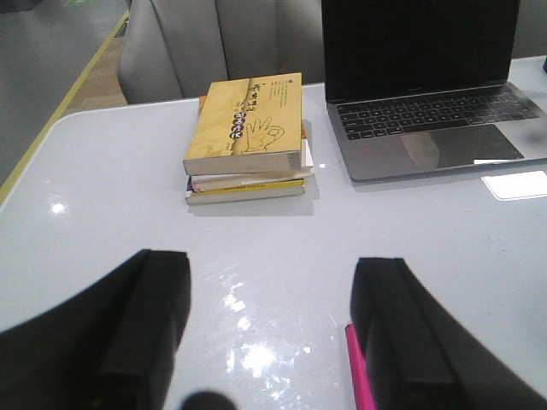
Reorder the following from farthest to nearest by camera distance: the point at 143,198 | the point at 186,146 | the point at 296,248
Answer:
the point at 186,146 > the point at 143,198 > the point at 296,248

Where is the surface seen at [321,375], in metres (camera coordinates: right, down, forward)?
(0.040, 0.159, 0.354)

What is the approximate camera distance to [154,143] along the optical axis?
0.661m

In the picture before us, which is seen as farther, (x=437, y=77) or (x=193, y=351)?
(x=437, y=77)

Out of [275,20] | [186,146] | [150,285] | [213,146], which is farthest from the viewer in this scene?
[275,20]

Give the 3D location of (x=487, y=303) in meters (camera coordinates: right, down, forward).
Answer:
(0.198, 0.109, 0.391)

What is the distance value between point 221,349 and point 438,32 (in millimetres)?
553

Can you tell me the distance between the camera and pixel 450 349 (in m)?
0.078

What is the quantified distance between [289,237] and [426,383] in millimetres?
409

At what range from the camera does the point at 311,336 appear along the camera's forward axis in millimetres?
382

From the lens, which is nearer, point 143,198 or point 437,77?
point 143,198

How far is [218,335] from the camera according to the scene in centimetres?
39.2

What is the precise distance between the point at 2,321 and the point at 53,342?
44.3 centimetres

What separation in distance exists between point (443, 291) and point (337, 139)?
0.895 ft

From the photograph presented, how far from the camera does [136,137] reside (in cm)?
68.2

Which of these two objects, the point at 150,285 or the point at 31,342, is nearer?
the point at 31,342

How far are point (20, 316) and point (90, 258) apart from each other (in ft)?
0.286

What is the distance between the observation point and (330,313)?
1.310 feet

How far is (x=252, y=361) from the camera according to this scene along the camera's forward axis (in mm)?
369

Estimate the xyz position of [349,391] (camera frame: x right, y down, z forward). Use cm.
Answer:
(6.1, 16.6, 34.2)

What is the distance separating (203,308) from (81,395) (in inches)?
13.95

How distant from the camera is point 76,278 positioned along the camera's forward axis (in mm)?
462

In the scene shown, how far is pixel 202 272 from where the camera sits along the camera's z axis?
1.482 ft
